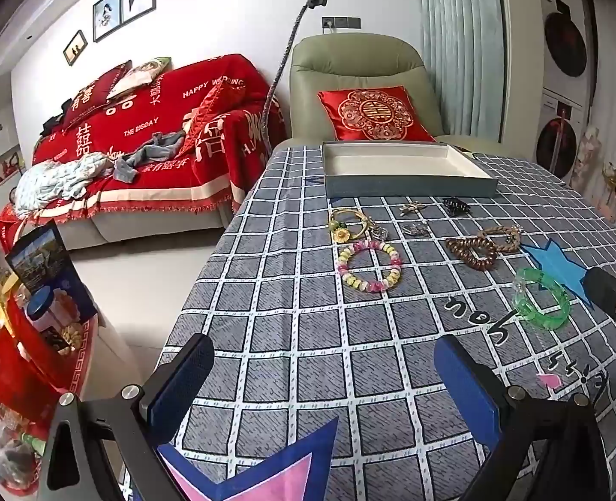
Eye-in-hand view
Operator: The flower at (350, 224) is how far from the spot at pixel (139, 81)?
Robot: 182.1 cm
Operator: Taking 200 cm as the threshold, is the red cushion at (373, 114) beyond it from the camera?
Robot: No
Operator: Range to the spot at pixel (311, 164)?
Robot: 51.6 cm
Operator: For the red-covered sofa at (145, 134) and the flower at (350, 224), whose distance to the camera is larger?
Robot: The red-covered sofa
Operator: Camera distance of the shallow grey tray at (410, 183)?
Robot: 35.9 cm
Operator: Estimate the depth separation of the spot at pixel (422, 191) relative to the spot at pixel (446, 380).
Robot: 28.0 cm
